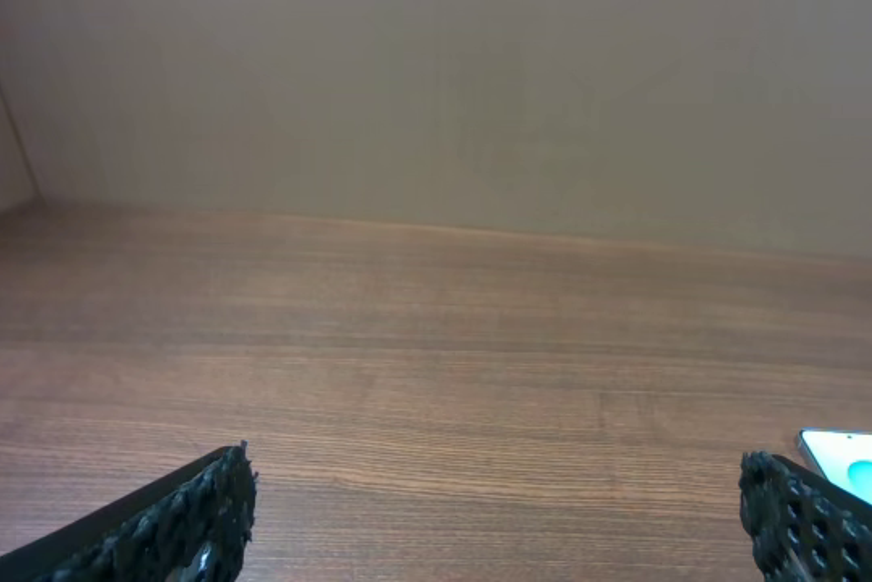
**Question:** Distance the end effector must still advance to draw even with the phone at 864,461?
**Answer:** 7.2 inches forward.

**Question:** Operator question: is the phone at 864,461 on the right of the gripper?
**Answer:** Yes.

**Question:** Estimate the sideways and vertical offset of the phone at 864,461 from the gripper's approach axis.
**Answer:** 9.1 inches right, then 6.8 inches down.

